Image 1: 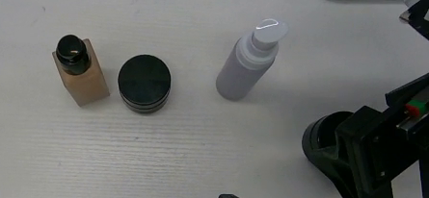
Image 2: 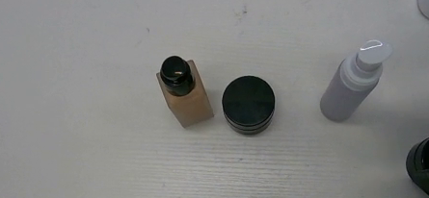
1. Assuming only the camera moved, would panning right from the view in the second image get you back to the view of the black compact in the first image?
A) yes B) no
A)
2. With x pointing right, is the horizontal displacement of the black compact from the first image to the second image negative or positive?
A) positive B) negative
A)
